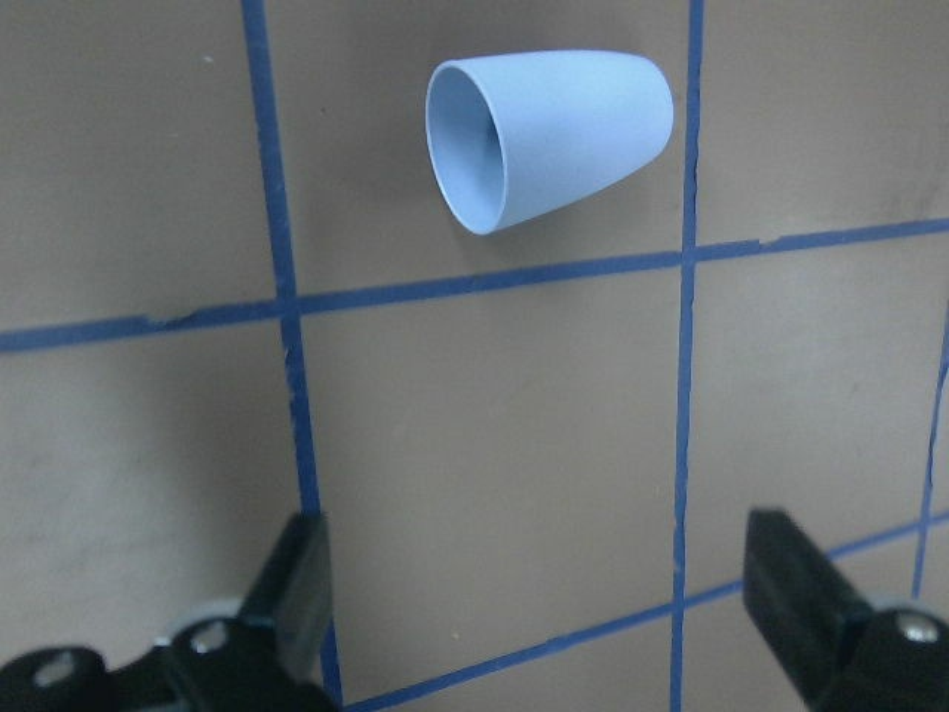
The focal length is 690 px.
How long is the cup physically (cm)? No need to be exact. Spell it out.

twelve centimetres

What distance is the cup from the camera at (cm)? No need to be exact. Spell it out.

thirty centimetres

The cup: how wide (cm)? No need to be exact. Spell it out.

seven centimetres

